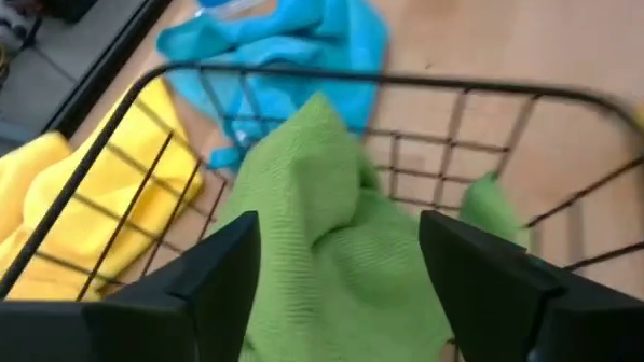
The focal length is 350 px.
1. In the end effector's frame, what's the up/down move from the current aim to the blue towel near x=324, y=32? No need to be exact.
66 mm up
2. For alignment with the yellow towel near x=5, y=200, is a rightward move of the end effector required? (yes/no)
no
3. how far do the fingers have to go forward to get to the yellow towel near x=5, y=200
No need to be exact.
172 mm
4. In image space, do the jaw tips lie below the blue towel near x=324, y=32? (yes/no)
yes
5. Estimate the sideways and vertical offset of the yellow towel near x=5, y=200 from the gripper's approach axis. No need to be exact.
268 mm left and 69 mm down
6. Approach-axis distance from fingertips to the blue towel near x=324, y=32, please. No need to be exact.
254 mm
